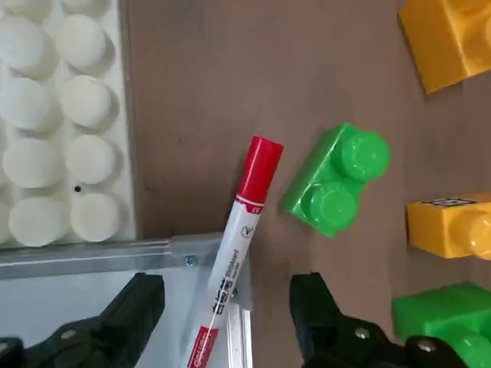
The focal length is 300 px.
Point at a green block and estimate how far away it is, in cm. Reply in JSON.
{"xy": [350, 156], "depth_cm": 15.4}
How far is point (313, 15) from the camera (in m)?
0.20
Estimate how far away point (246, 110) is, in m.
0.20
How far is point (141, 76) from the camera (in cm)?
19.4
